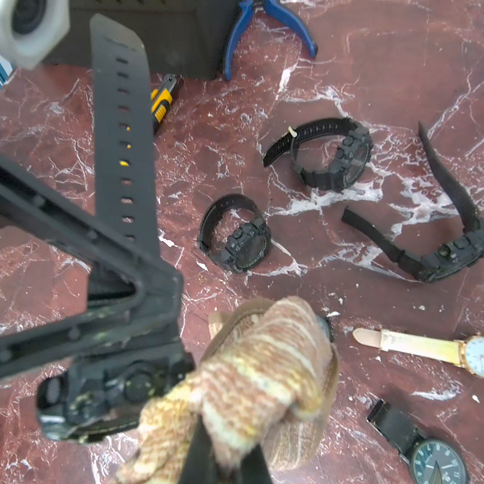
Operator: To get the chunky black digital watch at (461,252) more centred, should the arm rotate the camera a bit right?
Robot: yes
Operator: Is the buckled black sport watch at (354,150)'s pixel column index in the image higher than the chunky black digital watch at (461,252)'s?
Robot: no
